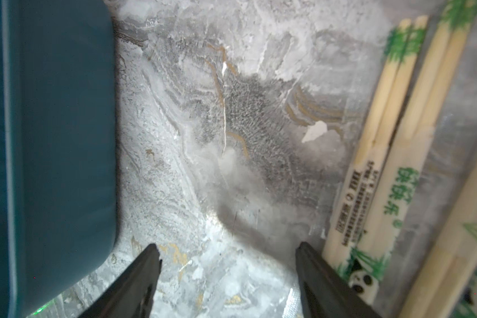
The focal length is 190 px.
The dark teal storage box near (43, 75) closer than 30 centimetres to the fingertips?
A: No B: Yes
B: Yes
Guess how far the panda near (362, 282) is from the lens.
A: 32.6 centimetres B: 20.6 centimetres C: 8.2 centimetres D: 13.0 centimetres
C: 8.2 centimetres
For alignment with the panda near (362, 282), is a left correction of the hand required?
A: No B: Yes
A: No
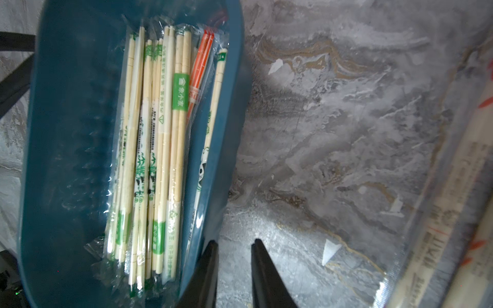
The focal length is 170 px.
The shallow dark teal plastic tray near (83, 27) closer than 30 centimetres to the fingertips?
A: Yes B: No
A: Yes
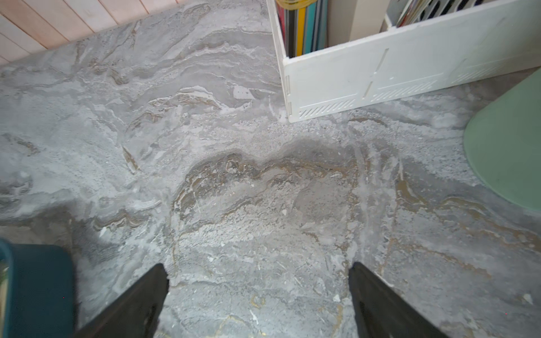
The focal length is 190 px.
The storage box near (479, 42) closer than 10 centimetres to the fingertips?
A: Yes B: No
B: No
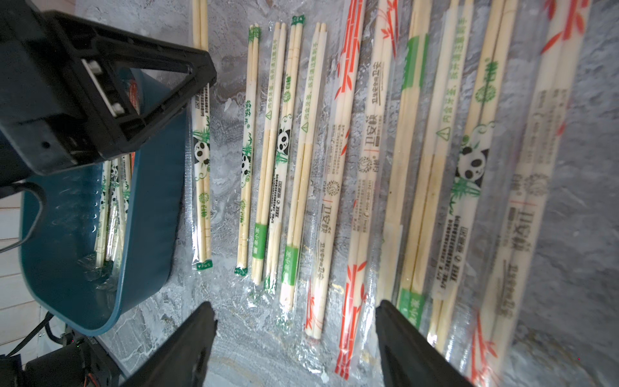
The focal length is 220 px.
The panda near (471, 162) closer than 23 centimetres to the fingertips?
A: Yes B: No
A: Yes
